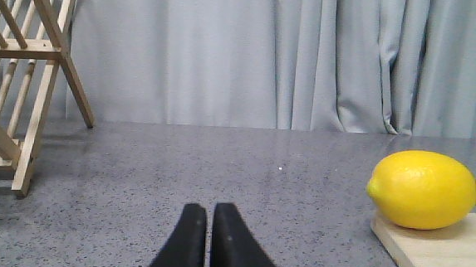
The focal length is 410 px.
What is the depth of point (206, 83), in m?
0.732
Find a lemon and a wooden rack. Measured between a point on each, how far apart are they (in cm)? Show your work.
Lemon: at (423, 190), depth: about 32.2 cm
Wooden rack: at (7, 16), depth: about 44.9 cm
Difference across the image: about 42.0 cm
Depth difference = 44.9 - 32.2 = 12.7 cm
Straight-line distance = sqrt(difference across the image^2 + depth difference^2) = sqrt(42.0^2 + 12.7^2) = 43.9 cm
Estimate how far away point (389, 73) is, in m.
0.681
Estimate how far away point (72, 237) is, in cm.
35.5
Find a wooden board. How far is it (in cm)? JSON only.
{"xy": [436, 259], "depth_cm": 30.7}
